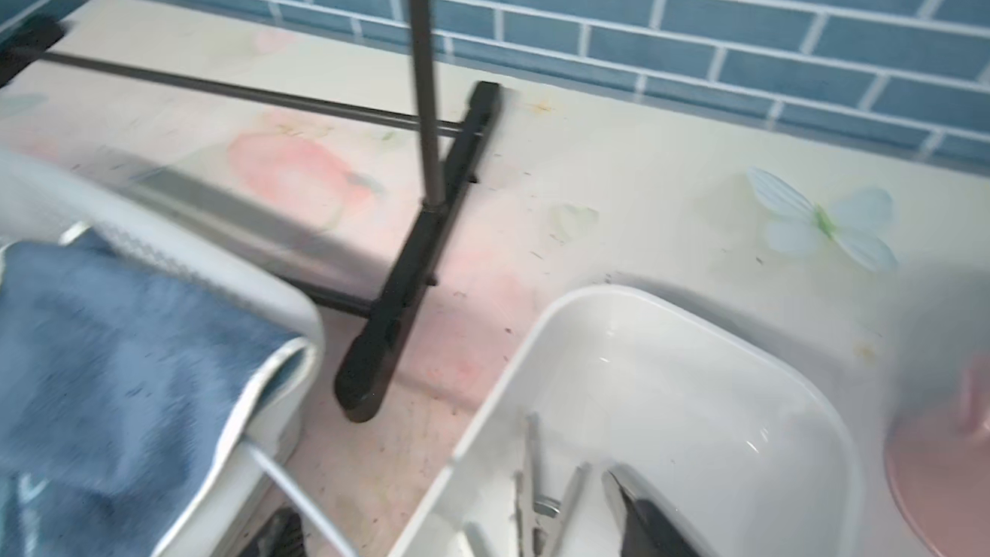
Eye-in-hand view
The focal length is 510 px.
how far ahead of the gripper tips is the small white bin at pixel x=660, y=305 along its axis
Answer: 0.187 m
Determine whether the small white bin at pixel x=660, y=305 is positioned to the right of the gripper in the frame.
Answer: Yep
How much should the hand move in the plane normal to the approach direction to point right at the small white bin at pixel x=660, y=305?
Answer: Right: 0.120 m, down: 0.079 m
